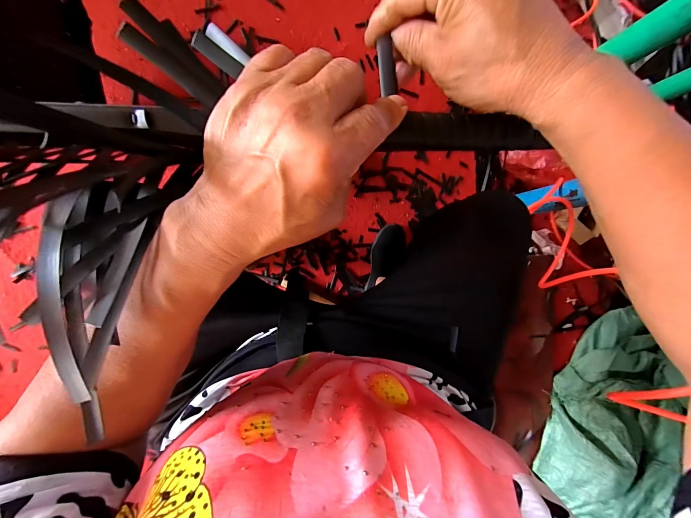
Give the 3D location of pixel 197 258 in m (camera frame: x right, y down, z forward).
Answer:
(-0.076, -0.001, 0.152)

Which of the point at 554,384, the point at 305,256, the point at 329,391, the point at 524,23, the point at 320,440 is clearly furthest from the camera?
the point at 554,384

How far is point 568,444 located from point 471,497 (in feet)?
3.20

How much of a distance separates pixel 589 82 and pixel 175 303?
22.6 centimetres

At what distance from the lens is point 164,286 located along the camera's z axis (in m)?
0.15

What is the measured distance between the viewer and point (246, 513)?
143mm

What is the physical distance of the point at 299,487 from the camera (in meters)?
0.16

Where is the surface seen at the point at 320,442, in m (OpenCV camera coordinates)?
(-0.016, 0.110, 0.181)

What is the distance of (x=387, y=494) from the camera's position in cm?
15.9

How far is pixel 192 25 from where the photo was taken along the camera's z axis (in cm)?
70.3

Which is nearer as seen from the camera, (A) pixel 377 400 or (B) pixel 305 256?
(A) pixel 377 400

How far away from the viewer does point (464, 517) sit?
15.1cm

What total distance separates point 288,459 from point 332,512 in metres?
0.03

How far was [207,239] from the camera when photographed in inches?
5.88

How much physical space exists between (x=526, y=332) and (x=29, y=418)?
3.302ft

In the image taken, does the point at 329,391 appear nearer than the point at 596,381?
Yes

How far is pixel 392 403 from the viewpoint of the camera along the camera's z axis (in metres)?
0.23

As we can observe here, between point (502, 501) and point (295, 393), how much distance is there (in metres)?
0.14

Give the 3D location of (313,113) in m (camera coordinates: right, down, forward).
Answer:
(-0.014, -0.063, 0.129)

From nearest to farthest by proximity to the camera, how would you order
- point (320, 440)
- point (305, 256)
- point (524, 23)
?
1. point (524, 23)
2. point (320, 440)
3. point (305, 256)

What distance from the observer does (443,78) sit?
0.535 feet

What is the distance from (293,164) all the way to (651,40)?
0.73 metres

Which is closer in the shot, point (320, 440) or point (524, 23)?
point (524, 23)
